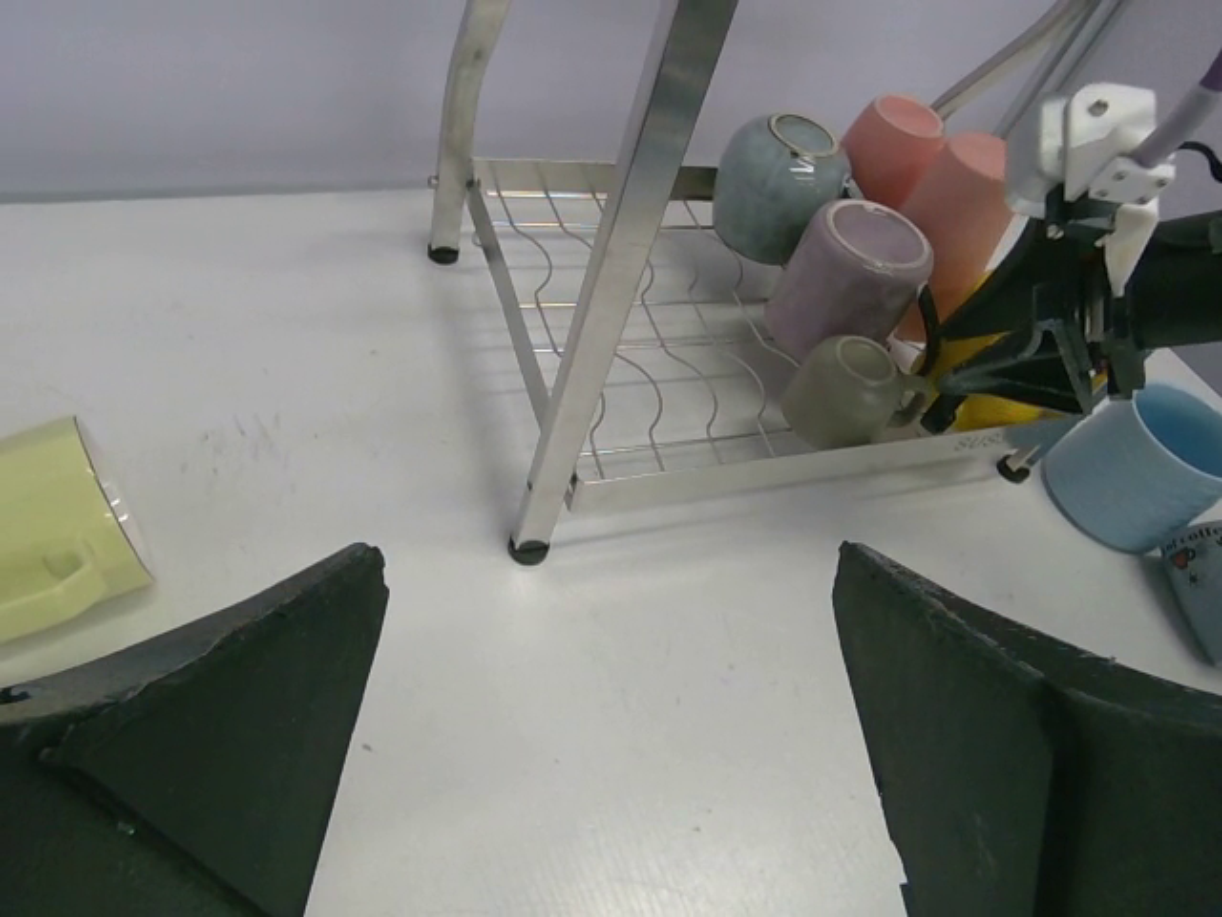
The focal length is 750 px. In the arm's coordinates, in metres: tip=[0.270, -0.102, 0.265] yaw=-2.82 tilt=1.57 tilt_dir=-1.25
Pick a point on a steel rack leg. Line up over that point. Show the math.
Steel rack leg: at (690, 37)
Where the gripper would land: (486, 846)
Gap right in the picture ≈ 0.011 m
Gap up in the picture ≈ 0.153 m
Picture right, in the arm's axes = (cos(yaw), sin(yaw)) = (cos(-2.82), sin(-2.82)) = (-0.949, -0.316)
Picture up, in the arm's axes = (-sin(yaw), cos(yaw)) = (0.316, -0.949)
Move = gap right · picture right + gap up · picture up = 0.011 · (-0.949, -0.316) + 0.153 · (0.316, -0.949) = (0.038, -0.149) m
Goal = tip + move = (0.270, -0.102) + (0.038, -0.149) = (0.308, -0.251) m
Distance to move = √(0.038² + (-0.149)²) = 0.154 m
Lined up to begin with (within 0.02 m)? 0.154 ≥ 0.02, so no
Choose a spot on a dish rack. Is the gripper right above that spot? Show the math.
Dish rack: at (655, 373)
Where the gripper would land: (486, 846)
Gap right in the picture ≈ 0.082 m
Gap up in the picture ≈ 0.317 m
Picture right, in the arm's axes = (cos(yaw), sin(yaw)) = (cos(-2.82), sin(-2.82)) = (-0.949, -0.316)
Picture up, in the arm's axes = (-sin(yaw), cos(yaw)) = (0.316, -0.949)
Move = gap right · picture right + gap up · picture up = 0.082 · (-0.949, -0.316) + 0.317 · (0.316, -0.949) = (0.022, -0.327) m
Goal = tip + move = (0.270, -0.102) + (0.022, -0.327) = (0.292, -0.429) m
Distance to move = √(0.022² + (-0.327)²) = 0.328 m
Lined up (within 0.02 m)? 0.328 ≥ 0.02, so no
